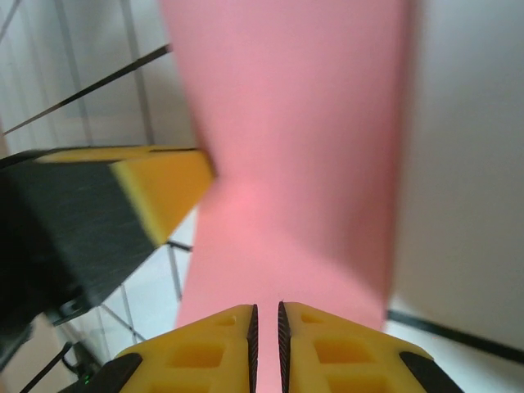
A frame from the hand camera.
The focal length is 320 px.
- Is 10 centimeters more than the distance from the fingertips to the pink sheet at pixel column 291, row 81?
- yes
